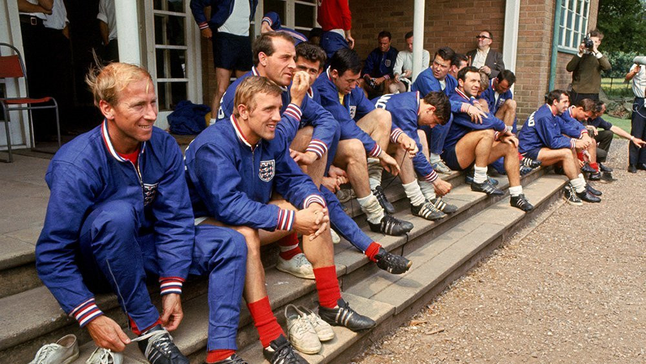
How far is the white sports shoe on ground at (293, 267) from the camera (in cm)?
282.4
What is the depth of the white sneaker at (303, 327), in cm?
237.1
